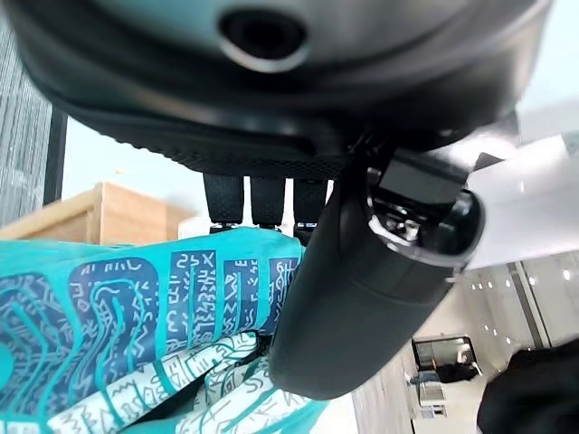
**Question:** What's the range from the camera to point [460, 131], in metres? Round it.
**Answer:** ~0.06 m

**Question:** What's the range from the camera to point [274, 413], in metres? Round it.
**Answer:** ~0.10 m

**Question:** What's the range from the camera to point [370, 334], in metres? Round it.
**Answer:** ~0.07 m

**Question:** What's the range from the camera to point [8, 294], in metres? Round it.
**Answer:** ~0.09 m

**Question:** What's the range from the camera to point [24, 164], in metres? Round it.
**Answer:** ~0.66 m

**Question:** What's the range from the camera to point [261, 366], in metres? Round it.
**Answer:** ~0.10 m

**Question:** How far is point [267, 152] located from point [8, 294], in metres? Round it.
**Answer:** ~0.11 m

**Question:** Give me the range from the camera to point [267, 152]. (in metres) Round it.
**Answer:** ~0.07 m

